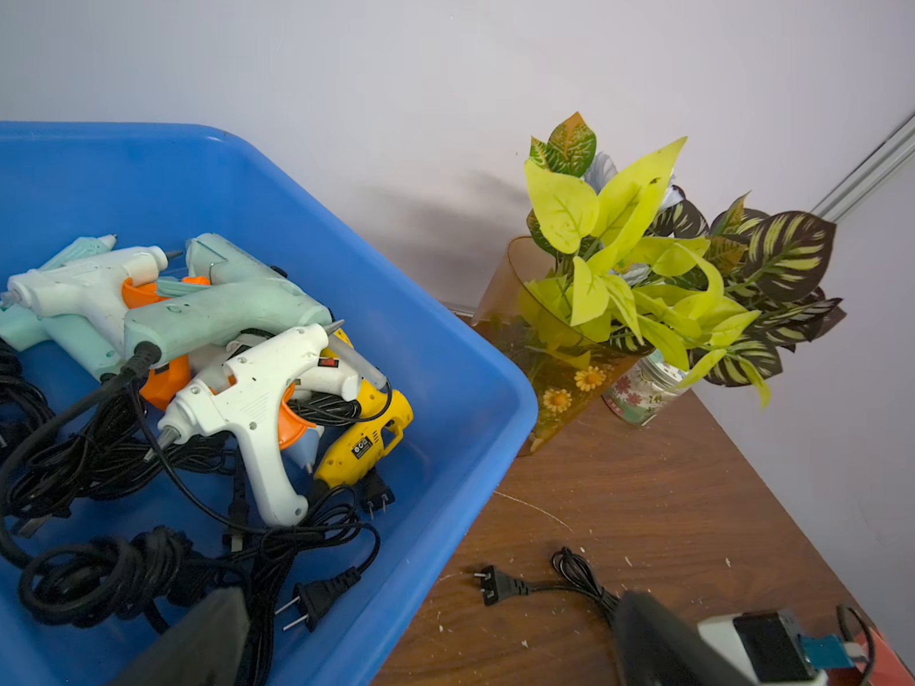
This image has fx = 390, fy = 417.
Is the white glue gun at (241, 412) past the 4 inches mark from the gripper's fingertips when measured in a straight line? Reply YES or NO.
YES
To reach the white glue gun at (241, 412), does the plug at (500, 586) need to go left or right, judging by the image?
left
